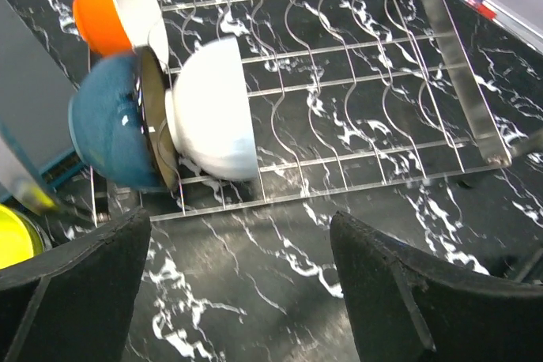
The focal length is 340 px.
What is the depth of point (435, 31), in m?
0.364
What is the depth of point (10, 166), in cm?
20.0
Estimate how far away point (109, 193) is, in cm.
37.0
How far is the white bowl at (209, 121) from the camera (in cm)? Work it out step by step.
Real size ~ 10.1 cm
Opposite edges: (198, 50), (219, 177)
Size in pixels = sqrt((219 - 198)**2 + (177 - 50)**2) = 129 px
Depth = focal length * real size / size in pixels = 340 * 10.1 / 129 = 26.6 cm
